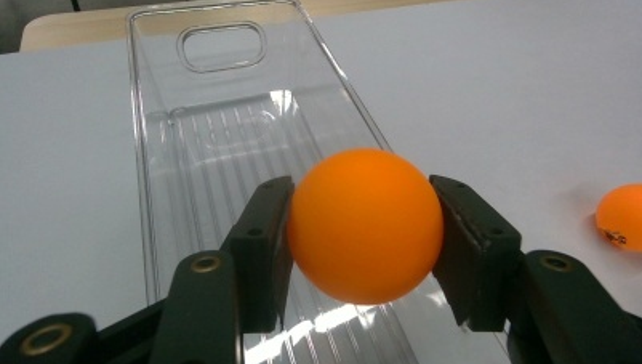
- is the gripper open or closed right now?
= closed around a ball
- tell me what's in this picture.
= a black gripper is holding an orange ball over a clear plastic tray on a pale table, with another orange ball off to the right.
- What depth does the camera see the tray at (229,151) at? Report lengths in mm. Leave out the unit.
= 237
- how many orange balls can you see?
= there are two orange balls.
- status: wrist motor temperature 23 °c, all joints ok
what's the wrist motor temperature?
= 23 °c
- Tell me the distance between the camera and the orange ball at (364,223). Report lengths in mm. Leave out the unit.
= 68
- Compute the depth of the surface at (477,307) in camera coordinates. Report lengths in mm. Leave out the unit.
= 66
